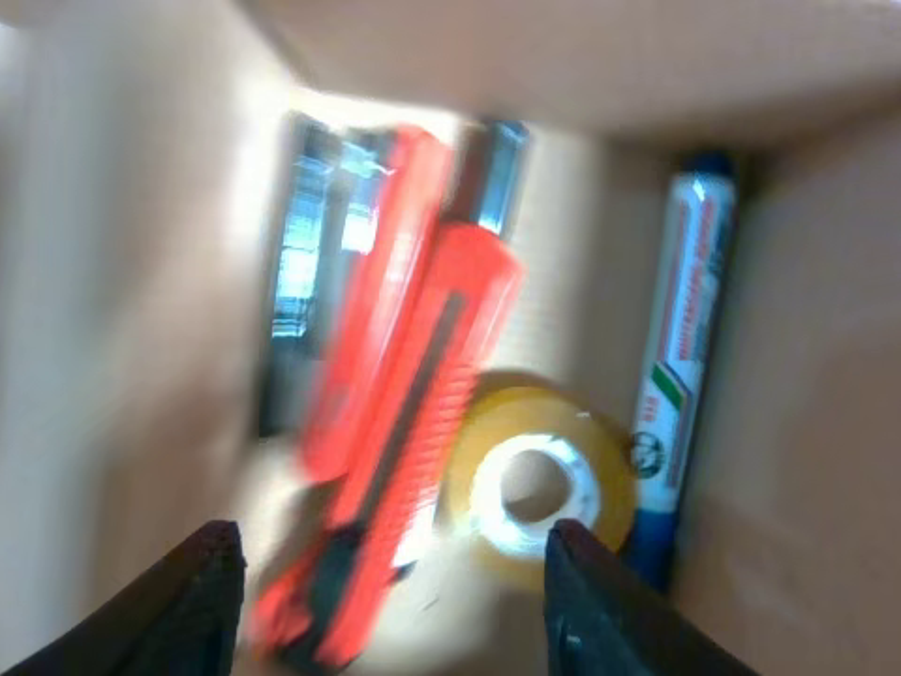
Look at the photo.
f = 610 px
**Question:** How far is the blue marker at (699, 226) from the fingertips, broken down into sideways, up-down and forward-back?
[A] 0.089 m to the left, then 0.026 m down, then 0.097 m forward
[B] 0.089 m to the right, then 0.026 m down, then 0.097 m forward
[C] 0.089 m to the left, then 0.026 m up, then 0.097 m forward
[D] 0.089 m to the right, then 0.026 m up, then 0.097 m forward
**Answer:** D

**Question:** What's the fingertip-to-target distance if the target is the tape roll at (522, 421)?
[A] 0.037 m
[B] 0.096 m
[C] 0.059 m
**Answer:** B

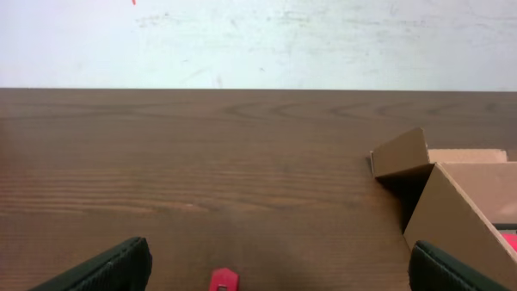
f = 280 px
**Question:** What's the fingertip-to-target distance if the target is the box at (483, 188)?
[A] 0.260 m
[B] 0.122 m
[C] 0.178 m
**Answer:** A

